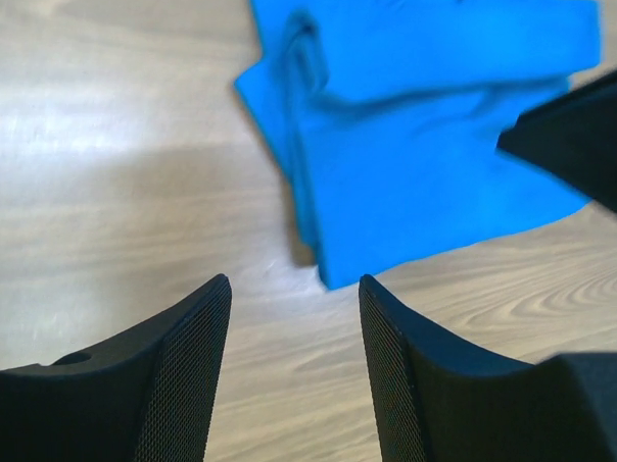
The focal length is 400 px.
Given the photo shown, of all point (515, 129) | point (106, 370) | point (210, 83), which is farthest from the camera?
point (210, 83)

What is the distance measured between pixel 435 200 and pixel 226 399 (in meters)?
0.185

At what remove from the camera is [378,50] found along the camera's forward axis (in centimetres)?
20.4

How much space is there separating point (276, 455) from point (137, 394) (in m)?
0.234

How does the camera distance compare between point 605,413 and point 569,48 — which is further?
point 569,48

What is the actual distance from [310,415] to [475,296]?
155 millimetres

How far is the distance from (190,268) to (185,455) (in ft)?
0.467

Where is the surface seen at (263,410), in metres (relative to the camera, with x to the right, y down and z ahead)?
(-0.030, 0.118, 0.260)

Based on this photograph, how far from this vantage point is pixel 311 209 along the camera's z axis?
0.749 ft

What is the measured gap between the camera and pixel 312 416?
27.4 cm

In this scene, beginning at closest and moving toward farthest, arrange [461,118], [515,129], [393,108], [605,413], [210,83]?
[605,413], [515,129], [210,83], [393,108], [461,118]

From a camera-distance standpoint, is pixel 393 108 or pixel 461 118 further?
pixel 461 118

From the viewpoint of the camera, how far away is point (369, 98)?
0.204 metres

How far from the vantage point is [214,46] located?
21.5 centimetres

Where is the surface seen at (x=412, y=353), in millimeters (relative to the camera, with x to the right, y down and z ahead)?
(20, 24, 76)

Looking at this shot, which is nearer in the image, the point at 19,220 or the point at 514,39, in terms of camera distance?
the point at 19,220

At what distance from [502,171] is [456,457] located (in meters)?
0.260

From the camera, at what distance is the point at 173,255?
0.224m

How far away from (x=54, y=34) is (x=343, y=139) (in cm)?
15.2

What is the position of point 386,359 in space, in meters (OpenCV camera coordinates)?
(0.019, 0.032, 0.098)

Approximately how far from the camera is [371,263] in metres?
0.234

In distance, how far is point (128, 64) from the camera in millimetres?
202

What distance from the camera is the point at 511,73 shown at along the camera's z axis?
241 millimetres
